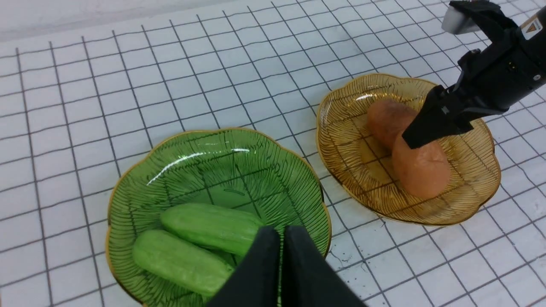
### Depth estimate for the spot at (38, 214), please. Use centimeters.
45.2 cm

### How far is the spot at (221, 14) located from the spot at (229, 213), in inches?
16.3 in

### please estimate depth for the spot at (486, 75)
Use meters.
0.374 m

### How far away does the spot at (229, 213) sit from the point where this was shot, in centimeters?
42.6 cm

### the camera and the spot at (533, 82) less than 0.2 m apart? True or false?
false

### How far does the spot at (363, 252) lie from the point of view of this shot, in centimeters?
46.6 cm

